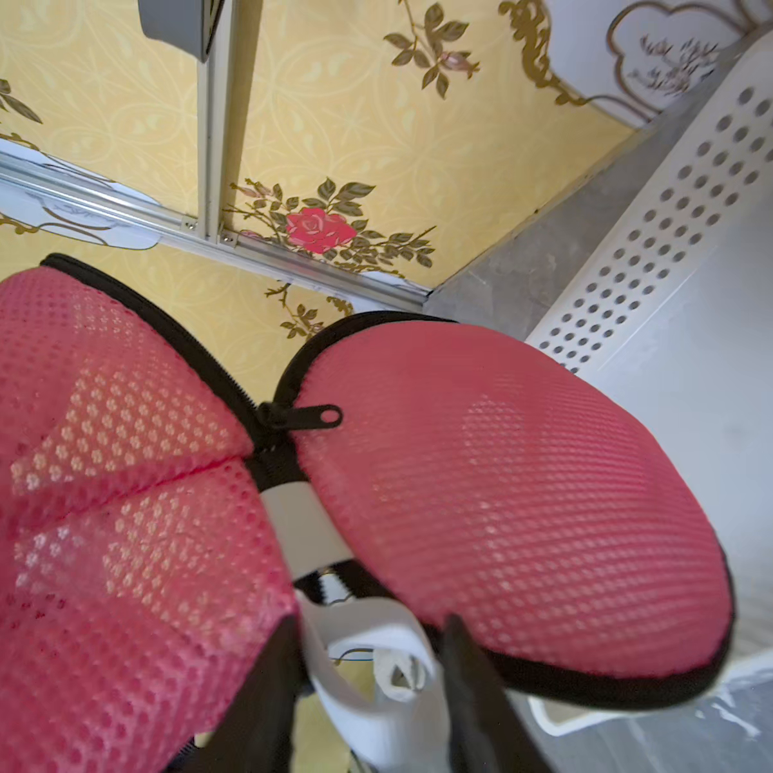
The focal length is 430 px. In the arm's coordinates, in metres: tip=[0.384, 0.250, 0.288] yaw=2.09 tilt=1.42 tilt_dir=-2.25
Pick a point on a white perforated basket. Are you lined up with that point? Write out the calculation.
White perforated basket: at (763, 310)
Where the gripper would land if lowered vertically: (365, 636)
Offset right in the picture ~ 0.029 m
Offset up in the picture ~ 0.200 m
Picture right, in the arm's axes = (cos(yaw), sin(yaw)) = (cos(2.09), sin(2.09)) = (-0.496, 0.868)
Picture up, in the arm's axes = (-sin(yaw), cos(yaw)) = (-0.868, -0.496)
Move = offset right * picture right + offset up * picture up = 0.029 * (-0.496, 0.868) + 0.200 * (-0.868, -0.496) = (-0.188, -0.074) m
Goal = tip + move = (0.384, 0.250) + (-0.188, -0.074) = (0.196, 0.176) m
Distance to move = sqrt((-0.188)**2 + (-0.074)**2) = 0.202 m
Lined up (within 0.02 m)? 0.202 >= 0.02, so no
